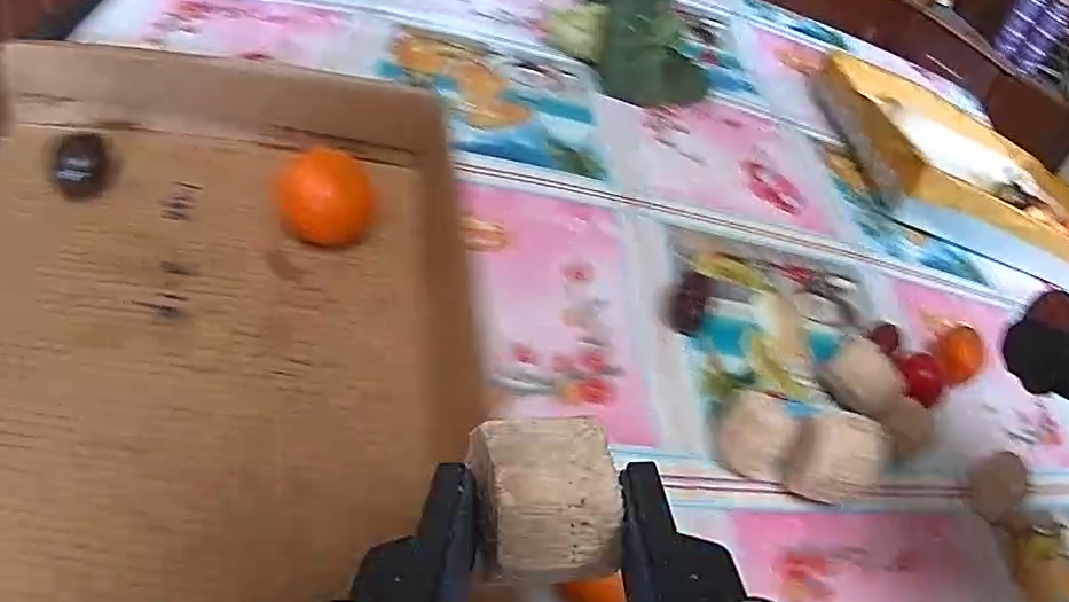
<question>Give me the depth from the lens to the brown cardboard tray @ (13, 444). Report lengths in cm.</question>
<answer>15.7</answer>
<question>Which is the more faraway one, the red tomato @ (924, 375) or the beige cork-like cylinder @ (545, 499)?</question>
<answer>red tomato</answer>
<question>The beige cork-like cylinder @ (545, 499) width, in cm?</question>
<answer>2.1</answer>
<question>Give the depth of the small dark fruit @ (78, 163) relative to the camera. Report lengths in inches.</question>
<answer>8.5</answer>
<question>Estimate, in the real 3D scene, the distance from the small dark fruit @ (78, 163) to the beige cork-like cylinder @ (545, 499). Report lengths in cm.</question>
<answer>22.1</answer>
